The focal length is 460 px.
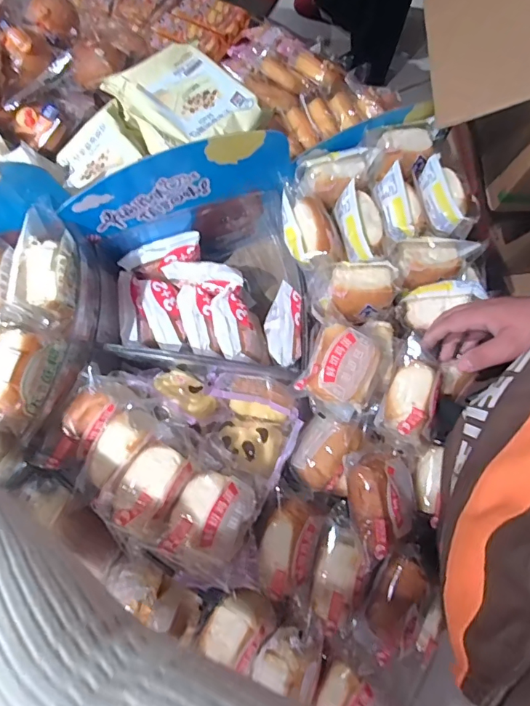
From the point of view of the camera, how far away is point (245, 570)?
1.683ft

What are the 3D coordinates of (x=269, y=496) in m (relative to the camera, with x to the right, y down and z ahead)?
(0.005, 0.153, 0.542)

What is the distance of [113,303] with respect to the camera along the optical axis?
1.997 ft

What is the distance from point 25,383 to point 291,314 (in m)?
0.303

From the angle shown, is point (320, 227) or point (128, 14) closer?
point (320, 227)

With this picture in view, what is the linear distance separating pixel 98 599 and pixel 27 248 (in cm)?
32.2

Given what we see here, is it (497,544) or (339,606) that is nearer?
(497,544)

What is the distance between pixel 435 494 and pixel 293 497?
16.8 centimetres

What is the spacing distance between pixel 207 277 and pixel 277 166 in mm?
170

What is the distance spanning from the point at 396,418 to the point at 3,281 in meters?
0.429

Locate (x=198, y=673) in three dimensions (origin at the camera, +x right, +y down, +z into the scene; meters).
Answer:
(-0.037, 0.174, 0.287)

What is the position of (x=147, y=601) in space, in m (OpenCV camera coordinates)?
(-0.119, 0.246, 0.514)

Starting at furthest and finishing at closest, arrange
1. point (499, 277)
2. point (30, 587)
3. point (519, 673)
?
1. point (499, 277)
2. point (30, 587)
3. point (519, 673)

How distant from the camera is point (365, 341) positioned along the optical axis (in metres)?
0.518

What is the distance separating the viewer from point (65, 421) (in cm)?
51.4

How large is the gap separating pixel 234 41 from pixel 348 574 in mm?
812

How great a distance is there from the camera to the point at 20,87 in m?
0.551

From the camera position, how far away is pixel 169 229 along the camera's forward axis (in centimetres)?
60.5

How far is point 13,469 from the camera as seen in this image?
0.533 m

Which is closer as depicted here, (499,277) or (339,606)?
(339,606)

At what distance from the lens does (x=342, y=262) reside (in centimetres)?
54.6

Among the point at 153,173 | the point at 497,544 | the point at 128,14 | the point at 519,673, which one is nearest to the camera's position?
the point at 519,673

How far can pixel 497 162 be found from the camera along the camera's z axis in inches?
25.80
